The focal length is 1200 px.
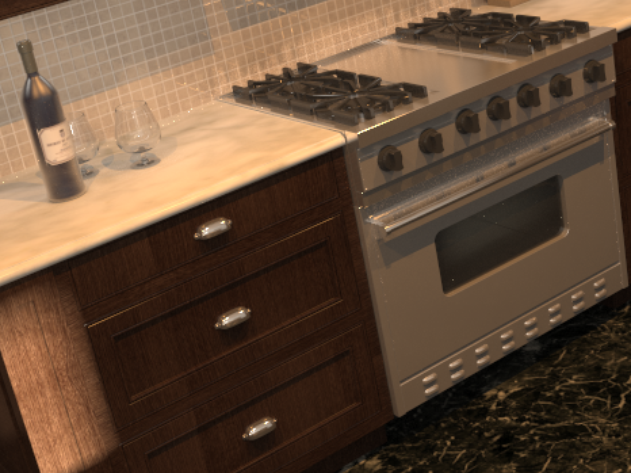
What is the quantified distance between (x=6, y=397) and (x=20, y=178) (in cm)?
63

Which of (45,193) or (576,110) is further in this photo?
(576,110)

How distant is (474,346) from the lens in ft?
10.8

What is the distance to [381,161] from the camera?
114 inches

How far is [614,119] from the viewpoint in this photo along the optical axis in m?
3.43

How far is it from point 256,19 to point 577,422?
1424mm

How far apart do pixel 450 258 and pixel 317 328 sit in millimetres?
440

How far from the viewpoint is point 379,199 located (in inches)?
116

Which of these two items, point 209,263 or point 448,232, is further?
point 448,232

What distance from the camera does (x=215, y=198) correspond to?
8.97 ft

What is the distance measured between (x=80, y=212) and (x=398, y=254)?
0.82m

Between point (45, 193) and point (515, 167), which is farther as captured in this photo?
point (515, 167)

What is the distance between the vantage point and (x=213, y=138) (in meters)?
3.03

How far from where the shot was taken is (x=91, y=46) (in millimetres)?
3129

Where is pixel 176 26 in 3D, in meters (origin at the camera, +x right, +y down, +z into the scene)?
(-0.38, -0.57, 3.25)

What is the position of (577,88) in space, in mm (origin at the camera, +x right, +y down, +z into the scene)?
(719, -405, 3245)

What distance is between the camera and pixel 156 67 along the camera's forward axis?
324cm

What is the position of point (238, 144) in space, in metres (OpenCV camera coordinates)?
(-0.19, -0.23, 2.95)

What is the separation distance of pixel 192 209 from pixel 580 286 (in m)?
1.32

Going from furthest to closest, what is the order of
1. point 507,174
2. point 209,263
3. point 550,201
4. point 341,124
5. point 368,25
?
point 368,25
point 550,201
point 507,174
point 341,124
point 209,263

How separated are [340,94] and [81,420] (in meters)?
1.05

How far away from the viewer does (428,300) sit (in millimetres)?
3151

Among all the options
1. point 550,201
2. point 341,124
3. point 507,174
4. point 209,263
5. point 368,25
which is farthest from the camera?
point 368,25
